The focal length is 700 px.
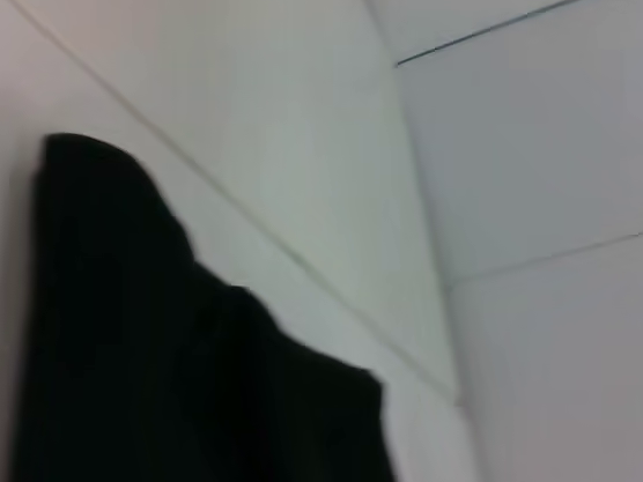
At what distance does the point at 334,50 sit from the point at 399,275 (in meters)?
0.267

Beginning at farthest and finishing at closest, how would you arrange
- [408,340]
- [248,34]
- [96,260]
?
[408,340], [248,34], [96,260]

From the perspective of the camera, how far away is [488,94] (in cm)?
109.3

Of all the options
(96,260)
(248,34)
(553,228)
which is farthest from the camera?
(553,228)

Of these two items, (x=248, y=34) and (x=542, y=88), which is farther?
(x=542, y=88)

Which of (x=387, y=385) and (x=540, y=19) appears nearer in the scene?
(x=387, y=385)

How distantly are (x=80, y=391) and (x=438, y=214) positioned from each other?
2.789 ft

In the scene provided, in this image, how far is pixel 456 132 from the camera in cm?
109.4

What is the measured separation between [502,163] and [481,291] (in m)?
0.196

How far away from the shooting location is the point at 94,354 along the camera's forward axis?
26.3 centimetres

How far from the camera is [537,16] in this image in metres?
1.104

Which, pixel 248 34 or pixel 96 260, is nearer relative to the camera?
pixel 96 260

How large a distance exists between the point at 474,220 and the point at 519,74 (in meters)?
0.239

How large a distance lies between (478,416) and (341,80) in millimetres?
467

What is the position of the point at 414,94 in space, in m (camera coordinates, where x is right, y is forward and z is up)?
(0.149, 1.148, 0.236)

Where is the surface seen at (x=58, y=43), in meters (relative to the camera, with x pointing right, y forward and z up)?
(-0.117, 0.316, 0.088)

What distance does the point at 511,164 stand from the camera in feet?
3.399

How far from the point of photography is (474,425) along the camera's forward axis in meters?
0.924

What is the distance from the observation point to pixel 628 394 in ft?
2.838

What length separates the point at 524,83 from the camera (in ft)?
3.524

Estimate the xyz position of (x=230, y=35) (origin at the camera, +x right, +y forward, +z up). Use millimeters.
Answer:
(-66, 518, 150)

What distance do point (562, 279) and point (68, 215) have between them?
798 mm

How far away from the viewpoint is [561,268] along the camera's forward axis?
0.953 meters
